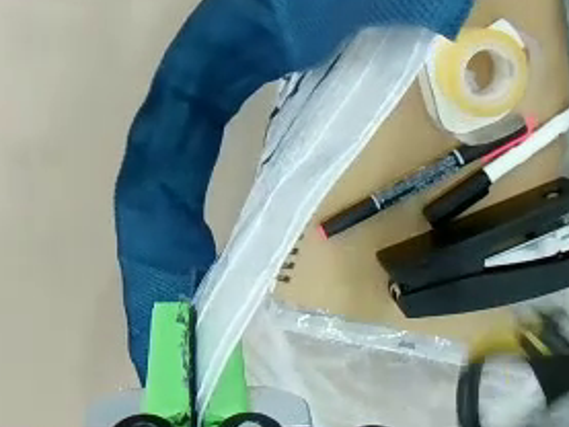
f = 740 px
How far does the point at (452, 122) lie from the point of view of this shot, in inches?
15.0
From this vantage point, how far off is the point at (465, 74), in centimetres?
38.0
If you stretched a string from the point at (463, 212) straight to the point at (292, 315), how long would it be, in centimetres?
11.0
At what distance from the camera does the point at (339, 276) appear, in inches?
16.2
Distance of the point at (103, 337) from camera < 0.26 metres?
no
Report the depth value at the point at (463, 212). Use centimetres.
40.3
